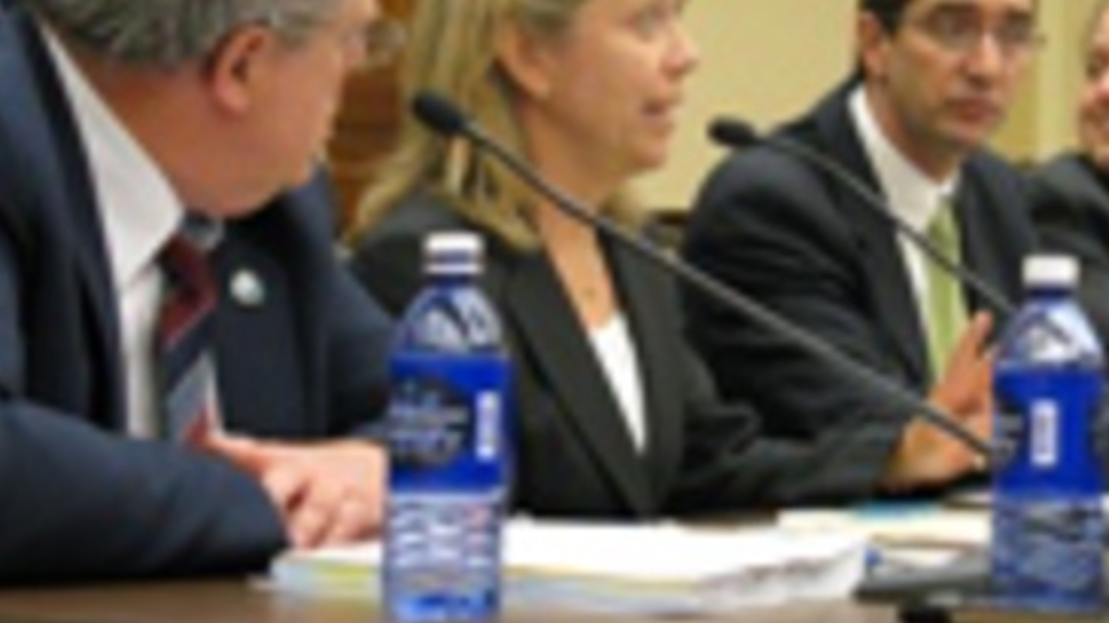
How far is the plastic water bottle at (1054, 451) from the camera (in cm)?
244.9
